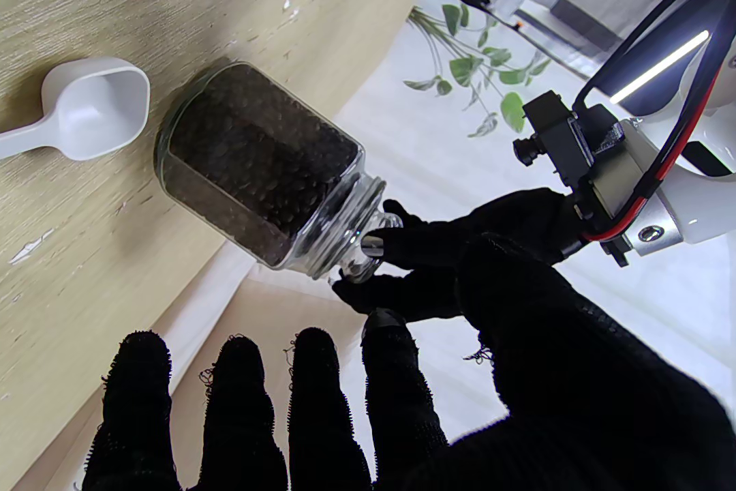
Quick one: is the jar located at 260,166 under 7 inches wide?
Yes
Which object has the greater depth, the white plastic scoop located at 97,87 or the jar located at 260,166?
The jar
